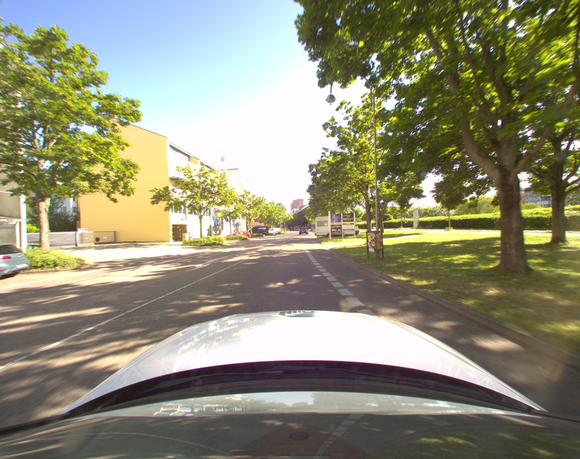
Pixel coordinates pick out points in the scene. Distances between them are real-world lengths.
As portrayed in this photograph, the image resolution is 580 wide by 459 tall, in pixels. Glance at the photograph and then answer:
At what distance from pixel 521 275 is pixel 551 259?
4071 millimetres

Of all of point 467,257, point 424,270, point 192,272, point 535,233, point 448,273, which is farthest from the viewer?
point 535,233

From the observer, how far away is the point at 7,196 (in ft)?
49.8

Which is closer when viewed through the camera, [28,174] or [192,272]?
[192,272]

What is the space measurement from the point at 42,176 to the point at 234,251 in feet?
38.0

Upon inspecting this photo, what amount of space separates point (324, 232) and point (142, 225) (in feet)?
83.4

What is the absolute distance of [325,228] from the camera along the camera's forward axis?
94.1 feet

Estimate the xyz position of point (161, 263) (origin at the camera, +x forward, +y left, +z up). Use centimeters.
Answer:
(1180, 722, -192)

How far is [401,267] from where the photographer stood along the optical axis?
7583mm

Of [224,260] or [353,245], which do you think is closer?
[224,260]

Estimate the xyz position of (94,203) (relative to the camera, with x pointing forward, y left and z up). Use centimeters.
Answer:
(3138, 2883, 347)

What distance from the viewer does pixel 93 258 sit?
14.5 metres

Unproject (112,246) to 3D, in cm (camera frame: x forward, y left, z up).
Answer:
(2449, 2052, -205)

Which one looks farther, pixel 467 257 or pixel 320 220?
pixel 320 220

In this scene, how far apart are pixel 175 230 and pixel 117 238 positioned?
24.0 ft

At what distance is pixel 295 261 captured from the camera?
10222 millimetres

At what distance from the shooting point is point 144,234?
1203 inches

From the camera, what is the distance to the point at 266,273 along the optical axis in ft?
24.7

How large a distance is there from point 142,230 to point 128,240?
254 centimetres

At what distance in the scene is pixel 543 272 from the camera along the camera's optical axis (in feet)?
18.0

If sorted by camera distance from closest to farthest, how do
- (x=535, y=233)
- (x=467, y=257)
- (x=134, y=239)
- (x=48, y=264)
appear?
(x=467, y=257)
(x=48, y=264)
(x=535, y=233)
(x=134, y=239)

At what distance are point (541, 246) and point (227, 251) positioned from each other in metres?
19.1

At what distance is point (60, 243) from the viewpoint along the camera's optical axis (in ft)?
104
